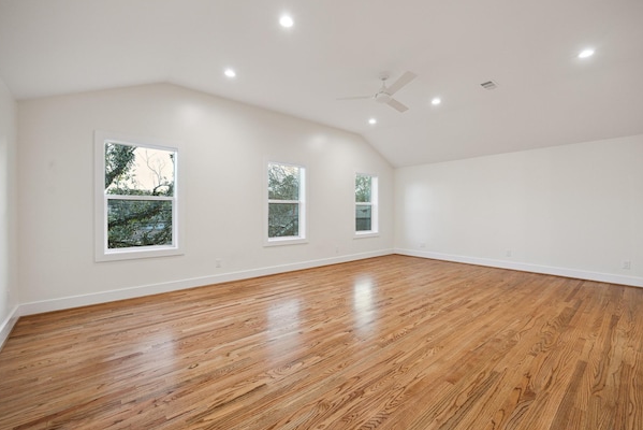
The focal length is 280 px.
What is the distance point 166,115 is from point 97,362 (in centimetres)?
320

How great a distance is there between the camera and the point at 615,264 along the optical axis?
462 cm

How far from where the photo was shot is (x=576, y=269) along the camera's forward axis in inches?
196

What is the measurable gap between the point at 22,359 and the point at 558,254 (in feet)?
24.4

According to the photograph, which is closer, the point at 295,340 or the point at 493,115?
the point at 295,340

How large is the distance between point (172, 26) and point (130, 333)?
115 inches

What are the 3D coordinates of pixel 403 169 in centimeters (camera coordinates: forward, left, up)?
(767, -226, 126)

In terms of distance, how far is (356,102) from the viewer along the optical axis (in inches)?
184

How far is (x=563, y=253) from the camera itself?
5139mm

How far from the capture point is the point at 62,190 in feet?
11.2

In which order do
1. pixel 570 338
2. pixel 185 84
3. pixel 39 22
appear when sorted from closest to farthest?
1. pixel 39 22
2. pixel 570 338
3. pixel 185 84

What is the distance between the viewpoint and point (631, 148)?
447 cm

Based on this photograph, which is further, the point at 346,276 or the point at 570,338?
the point at 346,276

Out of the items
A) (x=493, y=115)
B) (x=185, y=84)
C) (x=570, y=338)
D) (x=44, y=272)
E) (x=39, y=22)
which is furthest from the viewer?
(x=493, y=115)

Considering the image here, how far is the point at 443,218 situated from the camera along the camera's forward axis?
22.5ft

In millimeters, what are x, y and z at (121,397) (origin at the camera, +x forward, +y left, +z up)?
(1836, 1266, -1156)

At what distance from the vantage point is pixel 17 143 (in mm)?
3151

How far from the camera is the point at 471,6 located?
7.70ft

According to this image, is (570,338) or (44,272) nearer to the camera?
(570,338)

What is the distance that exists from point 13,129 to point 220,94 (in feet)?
7.87

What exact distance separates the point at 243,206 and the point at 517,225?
5.45 m

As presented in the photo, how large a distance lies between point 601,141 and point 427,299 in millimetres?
4277

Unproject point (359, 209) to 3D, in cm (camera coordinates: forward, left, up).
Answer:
(710, -96, 15)
